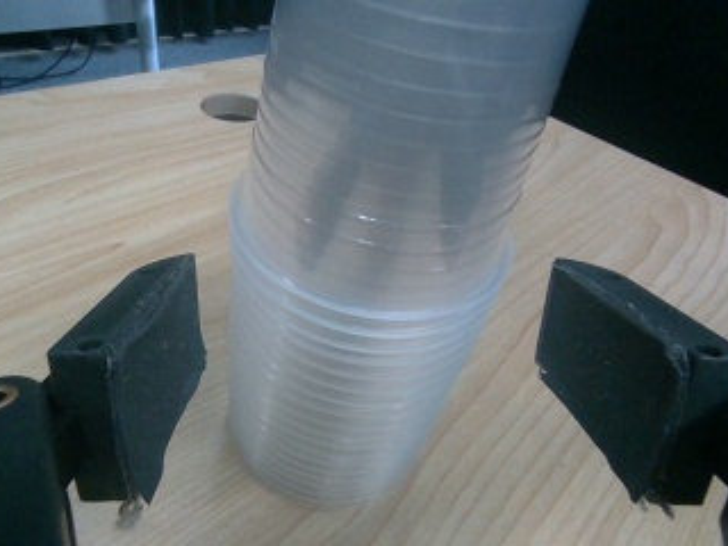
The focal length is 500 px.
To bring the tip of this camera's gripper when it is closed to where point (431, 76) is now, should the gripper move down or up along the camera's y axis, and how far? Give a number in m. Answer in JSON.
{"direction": "up", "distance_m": 0.039}

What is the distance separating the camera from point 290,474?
0.149 meters

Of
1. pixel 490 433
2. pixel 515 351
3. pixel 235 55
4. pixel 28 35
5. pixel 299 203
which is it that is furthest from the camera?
pixel 235 55

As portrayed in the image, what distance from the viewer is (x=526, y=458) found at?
189 millimetres

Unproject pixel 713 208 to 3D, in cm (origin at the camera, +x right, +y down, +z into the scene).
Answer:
(25.6, -4.8, 38.2)

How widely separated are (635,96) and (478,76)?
48.33 inches

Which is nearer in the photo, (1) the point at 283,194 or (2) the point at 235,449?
(1) the point at 283,194

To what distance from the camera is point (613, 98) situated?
1147 millimetres

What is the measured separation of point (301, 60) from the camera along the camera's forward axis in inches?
3.36

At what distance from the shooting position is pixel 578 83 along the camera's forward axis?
1.195 meters

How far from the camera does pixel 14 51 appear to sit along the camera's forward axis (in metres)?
1.731

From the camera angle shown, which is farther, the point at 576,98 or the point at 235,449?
the point at 576,98

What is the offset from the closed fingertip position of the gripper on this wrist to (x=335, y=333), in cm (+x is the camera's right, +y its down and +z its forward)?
(-0.7, 0.5, -0.7)

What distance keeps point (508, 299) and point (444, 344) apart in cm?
15.3

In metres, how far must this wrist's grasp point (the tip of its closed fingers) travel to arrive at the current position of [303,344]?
0.017

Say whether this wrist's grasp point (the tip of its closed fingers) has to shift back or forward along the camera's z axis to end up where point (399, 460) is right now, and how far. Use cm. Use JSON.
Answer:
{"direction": "forward", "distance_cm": 4.1}

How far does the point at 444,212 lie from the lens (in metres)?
0.095

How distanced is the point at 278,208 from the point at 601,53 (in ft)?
4.166

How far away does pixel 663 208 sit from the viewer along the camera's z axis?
367 mm

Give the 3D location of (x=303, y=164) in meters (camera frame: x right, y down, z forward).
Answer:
(-0.012, -0.021, 0.093)

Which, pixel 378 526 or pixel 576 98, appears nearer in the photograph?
pixel 378 526

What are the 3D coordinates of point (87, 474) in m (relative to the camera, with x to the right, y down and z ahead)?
(-0.040, 0.029, 0.068)

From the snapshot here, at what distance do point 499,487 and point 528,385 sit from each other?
5.3 cm

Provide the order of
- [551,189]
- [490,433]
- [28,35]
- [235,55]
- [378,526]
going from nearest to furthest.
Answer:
[378,526] → [490,433] → [551,189] → [28,35] → [235,55]

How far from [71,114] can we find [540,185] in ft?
1.075

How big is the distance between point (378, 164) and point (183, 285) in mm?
42

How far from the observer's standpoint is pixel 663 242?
1.082ft
